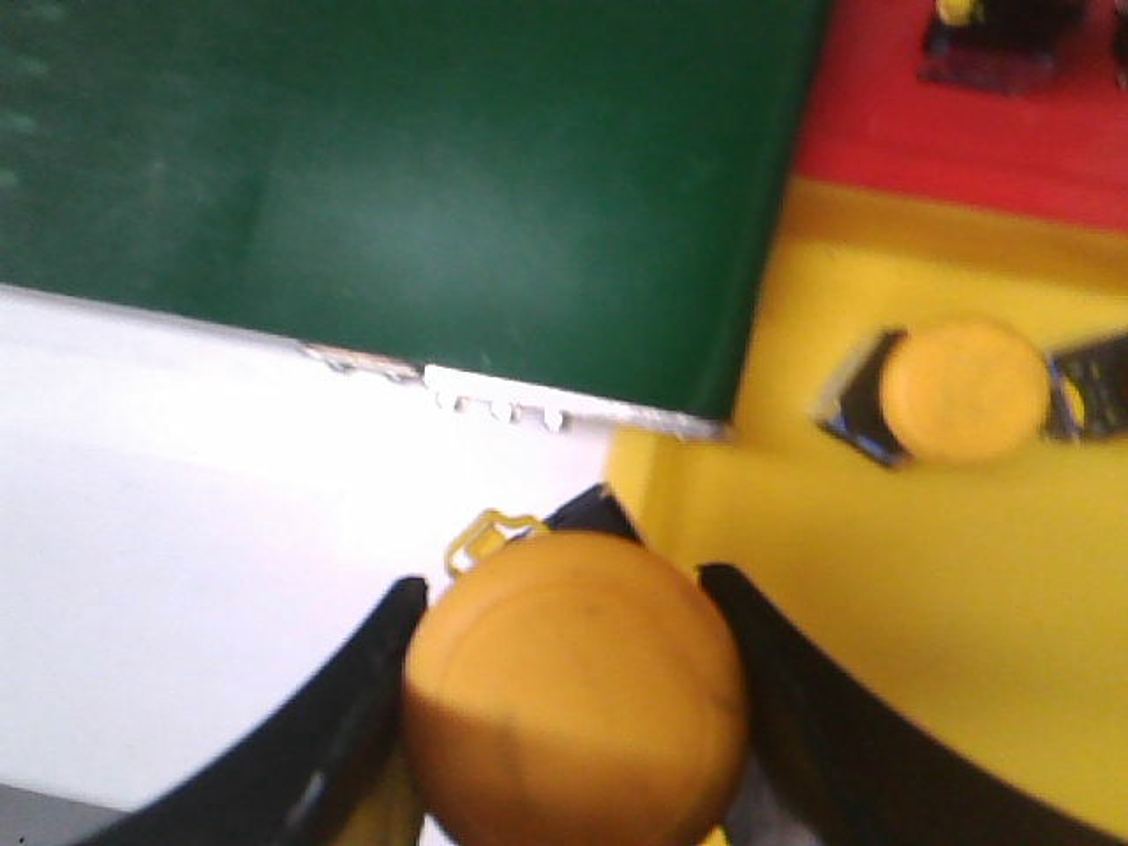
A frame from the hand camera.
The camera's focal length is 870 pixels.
Where is the yellow button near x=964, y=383 located with respect to the camera? Answer as x, y, z in inches, with axes x right, y up, z backward.
Answer: (3.8, 0.2, -8.2)
